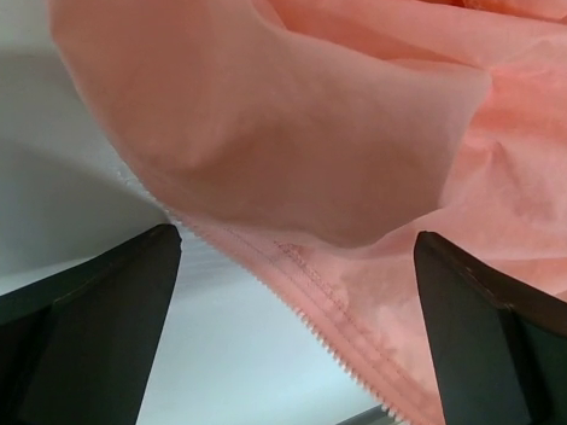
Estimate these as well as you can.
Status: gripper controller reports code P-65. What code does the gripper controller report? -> Code P-65
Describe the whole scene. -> A thin, peach-pink piece of fabric lies folded and wrinkled over a smooth, pale surface, with a row of zipper-like teeth along its edge. Two dark gripper fingers reach in from the lower left and lower right corners.
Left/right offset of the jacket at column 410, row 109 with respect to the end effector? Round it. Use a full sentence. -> Compared with the fingertips, the jacket at column 410, row 109 sits off to the side by 3 cm to the right.
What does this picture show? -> It shows a close view of wrinkled, peach-coloured fabric with a toothed edge on a pale surface, with two dark gripper fingers near it.
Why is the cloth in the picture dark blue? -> The cloth isn't dark blue; it is peach-pink.
